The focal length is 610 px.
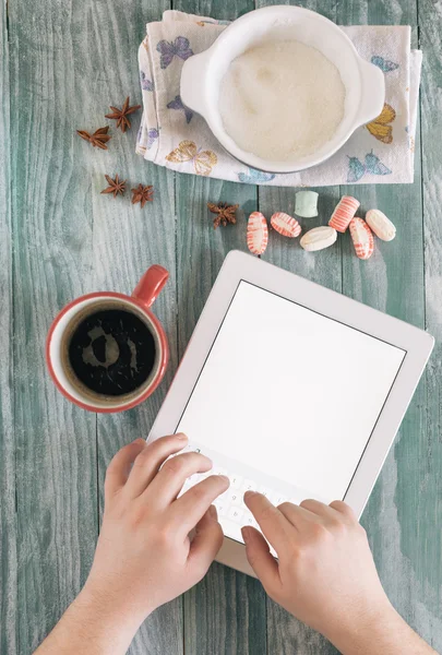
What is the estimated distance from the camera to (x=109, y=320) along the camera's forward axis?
63 cm

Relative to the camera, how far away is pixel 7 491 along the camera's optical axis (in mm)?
728

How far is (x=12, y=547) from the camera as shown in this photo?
728mm

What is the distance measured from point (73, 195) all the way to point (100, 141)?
0.24ft

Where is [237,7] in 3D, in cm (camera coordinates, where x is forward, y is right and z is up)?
(74, 2, 39)

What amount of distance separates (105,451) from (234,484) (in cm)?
16

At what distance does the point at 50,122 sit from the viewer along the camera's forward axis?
0.73 meters

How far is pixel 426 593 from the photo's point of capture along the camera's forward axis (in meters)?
0.74

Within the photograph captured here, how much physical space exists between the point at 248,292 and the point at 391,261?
0.19 m

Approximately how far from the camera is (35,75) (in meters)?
0.73

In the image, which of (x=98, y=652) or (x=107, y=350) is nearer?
(x=98, y=652)

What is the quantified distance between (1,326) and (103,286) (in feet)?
0.43

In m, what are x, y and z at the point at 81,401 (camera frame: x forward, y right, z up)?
(0.60, -0.14, -0.07)

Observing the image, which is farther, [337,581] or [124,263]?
[124,263]

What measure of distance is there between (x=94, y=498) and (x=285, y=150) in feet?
1.53

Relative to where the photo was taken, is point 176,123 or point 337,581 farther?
point 176,123

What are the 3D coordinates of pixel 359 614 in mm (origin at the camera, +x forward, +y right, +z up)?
(554, 126, -261)

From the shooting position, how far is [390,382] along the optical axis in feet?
2.26

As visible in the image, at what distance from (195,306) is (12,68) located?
36 cm

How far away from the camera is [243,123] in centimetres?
69

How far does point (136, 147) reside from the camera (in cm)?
72
